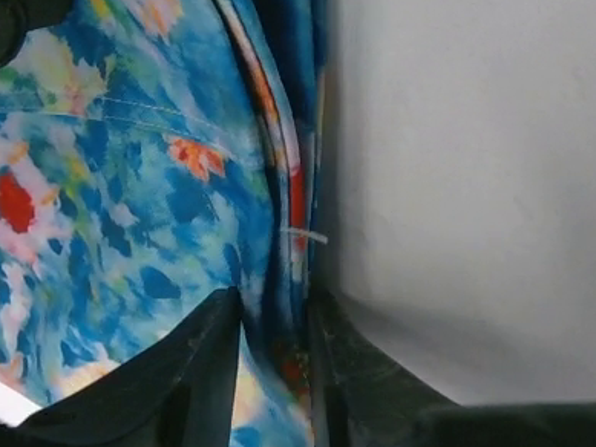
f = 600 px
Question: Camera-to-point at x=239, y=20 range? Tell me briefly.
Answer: 10.7 cm from the camera.

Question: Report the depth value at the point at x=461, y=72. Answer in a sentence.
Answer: That's 10.2 cm.

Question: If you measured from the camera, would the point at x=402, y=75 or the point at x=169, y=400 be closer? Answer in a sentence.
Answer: It's the point at x=169, y=400.

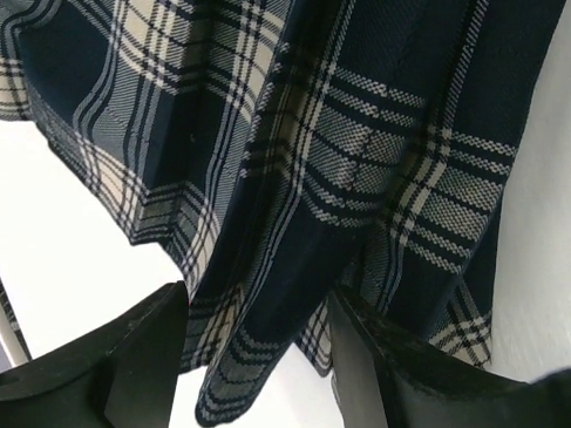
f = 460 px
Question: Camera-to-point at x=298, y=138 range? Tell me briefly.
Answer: 14.2 cm from the camera.

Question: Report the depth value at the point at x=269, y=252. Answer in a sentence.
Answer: That's 14.8 cm.

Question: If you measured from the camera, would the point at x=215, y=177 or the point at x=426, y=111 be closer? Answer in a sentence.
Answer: It's the point at x=426, y=111.

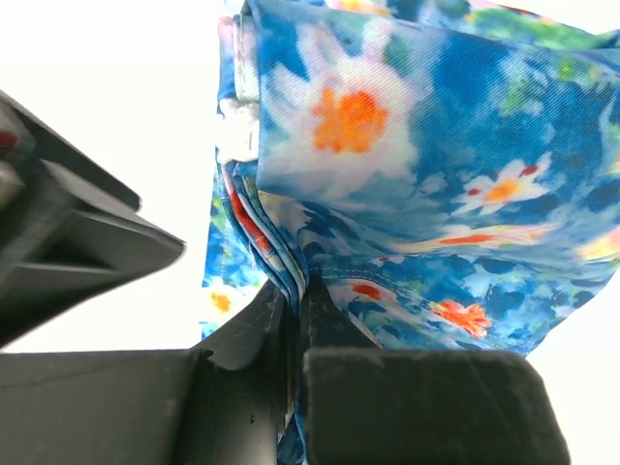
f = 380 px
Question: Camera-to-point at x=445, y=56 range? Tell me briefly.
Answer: 8.2 cm from the camera.

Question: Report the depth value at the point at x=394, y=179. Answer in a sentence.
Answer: That's 9.4 cm.

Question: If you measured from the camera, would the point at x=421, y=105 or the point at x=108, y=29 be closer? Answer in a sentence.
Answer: It's the point at x=421, y=105.

